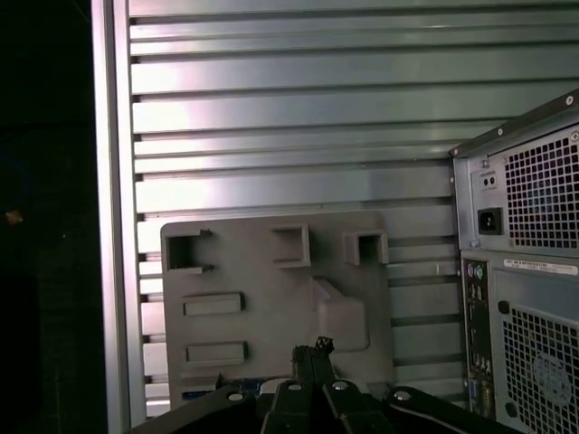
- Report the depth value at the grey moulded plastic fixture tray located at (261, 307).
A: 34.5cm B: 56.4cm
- A
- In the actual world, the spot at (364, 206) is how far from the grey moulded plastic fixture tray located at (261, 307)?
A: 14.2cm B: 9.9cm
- A
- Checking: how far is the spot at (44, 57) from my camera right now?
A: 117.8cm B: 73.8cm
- A
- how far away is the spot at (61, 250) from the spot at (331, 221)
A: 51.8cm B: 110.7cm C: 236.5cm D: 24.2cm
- B
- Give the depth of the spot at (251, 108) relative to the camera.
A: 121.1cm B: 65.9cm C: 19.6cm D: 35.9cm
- D
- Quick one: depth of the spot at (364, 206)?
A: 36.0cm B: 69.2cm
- A
